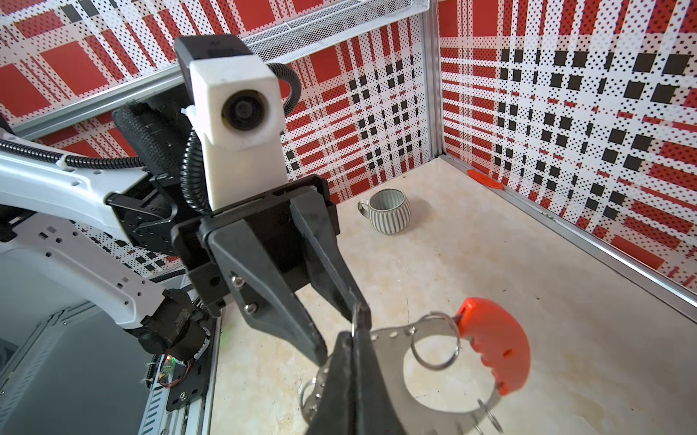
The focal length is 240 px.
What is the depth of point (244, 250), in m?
0.13
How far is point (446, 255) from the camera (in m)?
0.51
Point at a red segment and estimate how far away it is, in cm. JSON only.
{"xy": [637, 252], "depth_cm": 42.6}
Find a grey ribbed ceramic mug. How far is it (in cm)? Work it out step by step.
Location: (374, 209)
Endpoints: (376, 193), (397, 232)
Apparent size = sqrt((397 - 376)^2 + (232 - 193)^2) = 44 px
True size ≈ 10.6 cm
Distance = focal length * true size / apparent size = 240 * 10.6 / 44 = 57.8 cm
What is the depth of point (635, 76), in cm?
33.5
